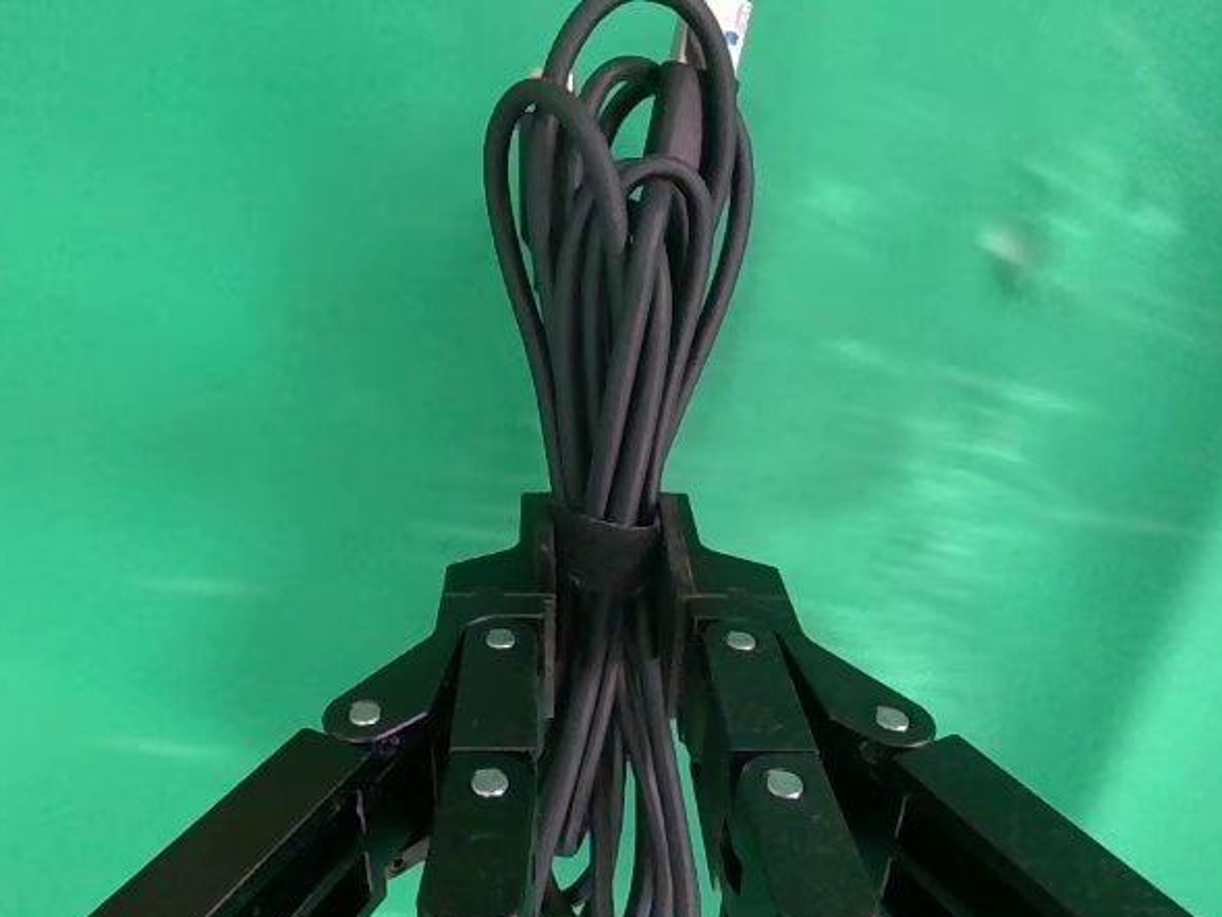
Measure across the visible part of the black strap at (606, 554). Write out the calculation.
Physical span ≈ 1.6 cm
Edge pixels: (555, 543), (648, 563)
Span in the image = √((648 − 555)² + (563 − 543)²) = 95 px
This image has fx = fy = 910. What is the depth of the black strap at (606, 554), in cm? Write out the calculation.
Distance = focal length × physical span / span in the image = 910 × 1.6 / 95 = 15.3 cm
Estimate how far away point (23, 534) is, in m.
0.217
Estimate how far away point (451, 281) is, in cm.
19.3
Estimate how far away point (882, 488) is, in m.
0.197
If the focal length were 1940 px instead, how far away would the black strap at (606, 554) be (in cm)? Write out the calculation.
Distance = focal length × physical span / span in the image = 1940 × 1.6 / 95 = 32.7 cm
